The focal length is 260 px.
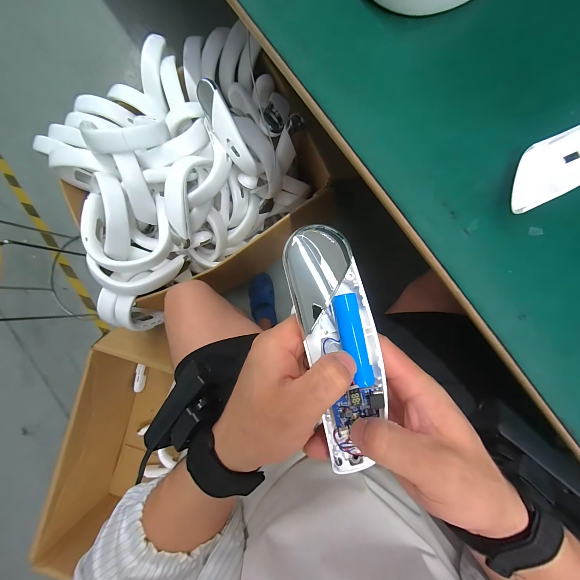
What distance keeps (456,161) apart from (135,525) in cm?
44.0

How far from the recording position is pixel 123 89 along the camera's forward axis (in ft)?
2.126

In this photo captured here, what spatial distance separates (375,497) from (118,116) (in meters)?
0.939

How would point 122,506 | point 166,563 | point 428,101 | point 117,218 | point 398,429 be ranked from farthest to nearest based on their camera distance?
1. point 117,218
2. point 428,101
3. point 122,506
4. point 166,563
5. point 398,429

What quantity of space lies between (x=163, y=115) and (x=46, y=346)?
1083 millimetres

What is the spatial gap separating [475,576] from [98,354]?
951mm

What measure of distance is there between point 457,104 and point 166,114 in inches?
26.79

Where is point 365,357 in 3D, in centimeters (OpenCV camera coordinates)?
(5.4, 4.8, 18.1)

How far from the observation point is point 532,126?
254 mm

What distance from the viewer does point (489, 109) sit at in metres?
0.264

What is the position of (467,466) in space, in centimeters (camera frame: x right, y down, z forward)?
(10.2, 10.2, 14.8)

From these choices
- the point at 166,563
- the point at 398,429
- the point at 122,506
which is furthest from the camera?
the point at 122,506

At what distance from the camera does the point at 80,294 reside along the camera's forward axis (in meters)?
1.056

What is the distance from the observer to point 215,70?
0.640 metres

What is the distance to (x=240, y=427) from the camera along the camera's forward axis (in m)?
0.170

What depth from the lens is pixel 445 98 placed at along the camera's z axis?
270 mm

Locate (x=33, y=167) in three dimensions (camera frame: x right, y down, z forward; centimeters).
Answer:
(-118.9, -57.1, 118.5)

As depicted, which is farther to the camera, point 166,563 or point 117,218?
point 117,218

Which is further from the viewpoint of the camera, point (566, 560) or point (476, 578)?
point (476, 578)

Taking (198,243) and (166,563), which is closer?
(166,563)

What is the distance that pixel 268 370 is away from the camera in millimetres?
171

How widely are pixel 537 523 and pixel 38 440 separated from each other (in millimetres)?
1970

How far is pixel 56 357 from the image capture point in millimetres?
1092
